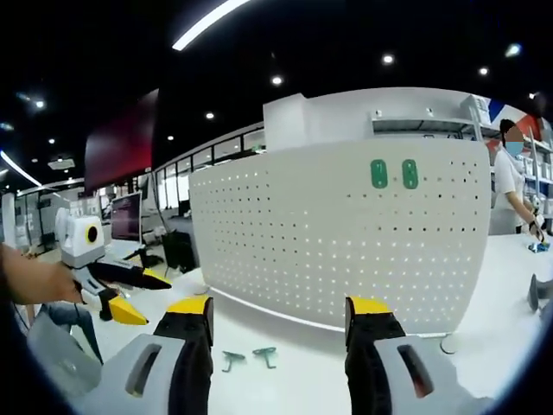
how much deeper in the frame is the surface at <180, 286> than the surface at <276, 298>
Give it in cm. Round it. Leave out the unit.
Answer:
15
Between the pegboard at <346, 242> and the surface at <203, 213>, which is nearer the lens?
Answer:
pegboard at <346, 242>
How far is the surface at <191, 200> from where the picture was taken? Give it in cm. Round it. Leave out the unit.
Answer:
50
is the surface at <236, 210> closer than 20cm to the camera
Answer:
Nope
